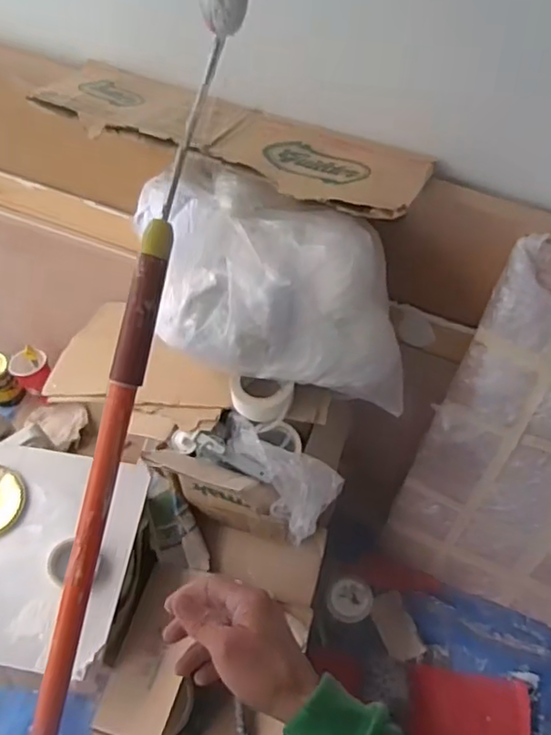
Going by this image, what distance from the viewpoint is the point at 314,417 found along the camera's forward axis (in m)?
1.133

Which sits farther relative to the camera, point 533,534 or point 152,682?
point 533,534

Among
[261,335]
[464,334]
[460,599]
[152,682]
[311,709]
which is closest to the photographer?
[311,709]

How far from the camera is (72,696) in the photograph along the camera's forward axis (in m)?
1.336

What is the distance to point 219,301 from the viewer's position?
0.988m

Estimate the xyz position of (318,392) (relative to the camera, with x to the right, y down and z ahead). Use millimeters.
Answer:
(79, 47, 1162)

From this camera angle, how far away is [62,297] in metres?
1.662

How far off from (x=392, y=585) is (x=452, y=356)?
22.83 inches

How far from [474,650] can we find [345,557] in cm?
36.3

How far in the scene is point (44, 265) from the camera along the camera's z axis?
161.1 cm

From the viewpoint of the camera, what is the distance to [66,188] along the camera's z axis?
1.496 m

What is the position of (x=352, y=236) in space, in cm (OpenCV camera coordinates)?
(12.3, -20.7, 102.6)

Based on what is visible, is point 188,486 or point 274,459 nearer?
point 274,459

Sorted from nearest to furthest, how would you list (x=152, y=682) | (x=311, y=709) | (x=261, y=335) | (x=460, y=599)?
(x=311, y=709) < (x=261, y=335) < (x=152, y=682) < (x=460, y=599)

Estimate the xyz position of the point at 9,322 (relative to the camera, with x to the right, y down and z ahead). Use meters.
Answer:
(-0.712, -0.118, 1.694)

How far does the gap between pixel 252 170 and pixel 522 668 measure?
122.7 centimetres

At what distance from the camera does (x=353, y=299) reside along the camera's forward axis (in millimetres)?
1030

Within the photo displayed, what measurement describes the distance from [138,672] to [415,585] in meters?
0.676

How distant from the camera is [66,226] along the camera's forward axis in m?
1.526

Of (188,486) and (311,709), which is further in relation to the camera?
(188,486)

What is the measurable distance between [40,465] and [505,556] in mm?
1032

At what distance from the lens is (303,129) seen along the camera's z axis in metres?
1.128

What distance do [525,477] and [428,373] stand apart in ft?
1.002
